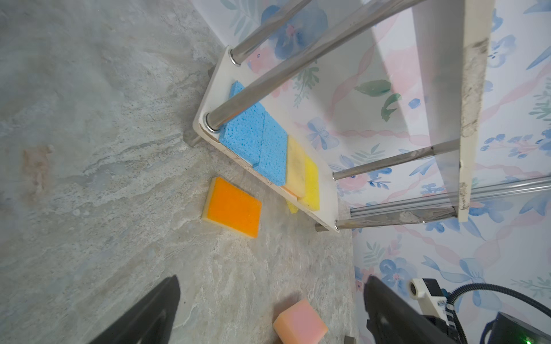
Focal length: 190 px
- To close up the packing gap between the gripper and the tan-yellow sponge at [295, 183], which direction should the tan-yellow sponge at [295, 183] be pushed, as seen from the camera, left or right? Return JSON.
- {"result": "left"}
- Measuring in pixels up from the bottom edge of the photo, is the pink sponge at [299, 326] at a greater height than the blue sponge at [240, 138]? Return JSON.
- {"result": "no"}
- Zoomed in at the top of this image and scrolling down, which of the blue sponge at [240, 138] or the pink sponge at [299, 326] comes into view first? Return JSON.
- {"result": "the blue sponge"}
